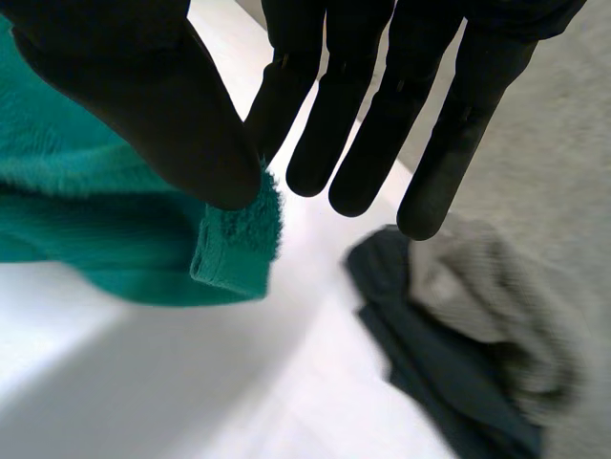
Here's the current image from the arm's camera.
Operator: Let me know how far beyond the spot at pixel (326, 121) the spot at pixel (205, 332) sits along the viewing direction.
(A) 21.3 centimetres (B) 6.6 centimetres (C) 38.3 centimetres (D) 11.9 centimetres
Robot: (D)
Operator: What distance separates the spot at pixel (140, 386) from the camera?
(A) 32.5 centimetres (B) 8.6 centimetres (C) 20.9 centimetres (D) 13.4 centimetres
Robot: (C)
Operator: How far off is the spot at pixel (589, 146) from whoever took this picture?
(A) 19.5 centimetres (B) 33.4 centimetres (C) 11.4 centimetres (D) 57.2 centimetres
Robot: (D)
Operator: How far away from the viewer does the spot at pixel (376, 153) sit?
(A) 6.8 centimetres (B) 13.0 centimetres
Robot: (B)
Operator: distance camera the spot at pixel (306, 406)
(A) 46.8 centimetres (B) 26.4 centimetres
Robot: (B)
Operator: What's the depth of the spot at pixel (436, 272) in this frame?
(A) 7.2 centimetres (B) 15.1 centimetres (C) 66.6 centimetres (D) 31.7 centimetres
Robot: (D)
